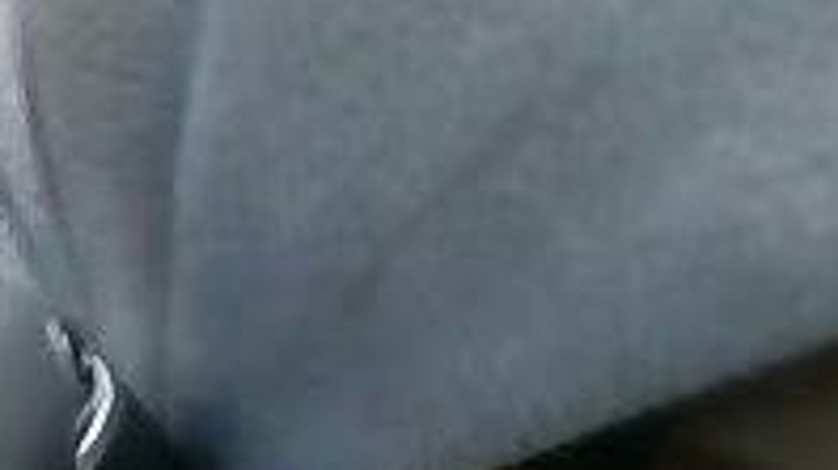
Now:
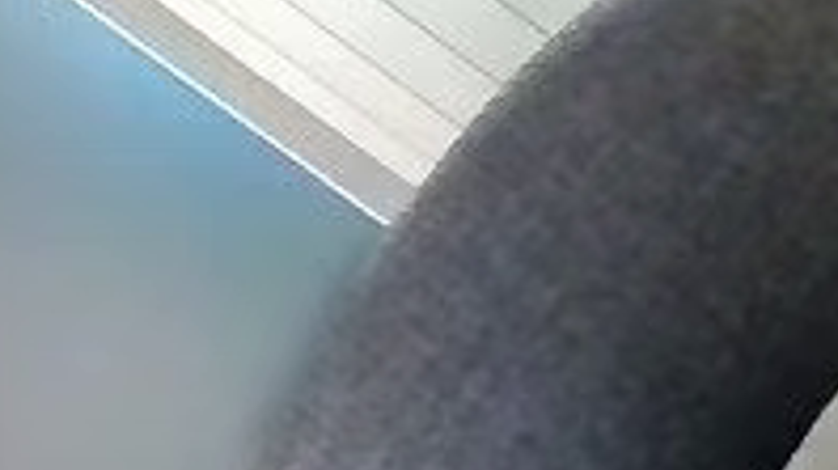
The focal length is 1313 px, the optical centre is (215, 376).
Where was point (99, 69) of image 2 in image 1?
out of view
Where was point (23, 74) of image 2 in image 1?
out of view
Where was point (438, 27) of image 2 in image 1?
out of view
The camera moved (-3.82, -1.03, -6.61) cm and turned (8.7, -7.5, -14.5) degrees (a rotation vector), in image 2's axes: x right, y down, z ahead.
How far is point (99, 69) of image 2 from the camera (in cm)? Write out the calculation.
In image 1: out of view, so can't triangulate
Depth by eye ≈ 105.9 cm
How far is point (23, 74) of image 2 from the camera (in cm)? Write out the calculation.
In image 1: out of view, so can't triangulate
Depth by eye ≈ 106.1 cm
